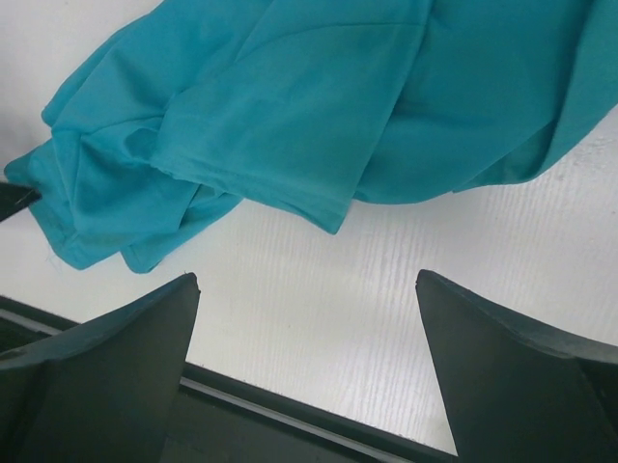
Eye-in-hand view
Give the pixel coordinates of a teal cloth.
column 290, row 106
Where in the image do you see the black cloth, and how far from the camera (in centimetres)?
not visible
